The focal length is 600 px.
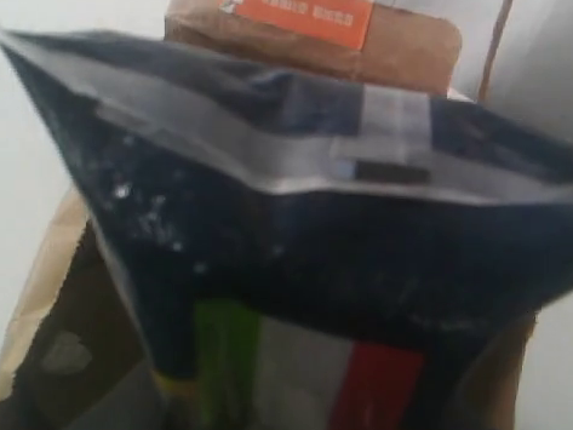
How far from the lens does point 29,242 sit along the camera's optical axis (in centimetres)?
46.0

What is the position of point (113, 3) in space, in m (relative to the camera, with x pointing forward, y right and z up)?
(0.609, -0.176, 0.216)

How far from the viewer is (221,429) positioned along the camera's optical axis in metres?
0.076

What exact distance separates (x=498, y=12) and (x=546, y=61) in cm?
7.1

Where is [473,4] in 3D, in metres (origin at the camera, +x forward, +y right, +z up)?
(0.641, 0.200, 0.226)

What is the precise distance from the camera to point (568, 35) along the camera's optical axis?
589mm

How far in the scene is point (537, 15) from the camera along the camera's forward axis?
59.8 centimetres

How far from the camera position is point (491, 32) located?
2.129ft

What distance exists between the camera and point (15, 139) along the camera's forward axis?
510mm

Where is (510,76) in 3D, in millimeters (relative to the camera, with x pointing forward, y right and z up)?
(641, 240, 148)

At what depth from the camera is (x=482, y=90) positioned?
2.057 feet

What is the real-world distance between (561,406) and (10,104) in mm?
515

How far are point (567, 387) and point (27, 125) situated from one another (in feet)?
1.603

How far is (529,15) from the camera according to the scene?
60.4 cm

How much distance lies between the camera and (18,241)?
46.0cm
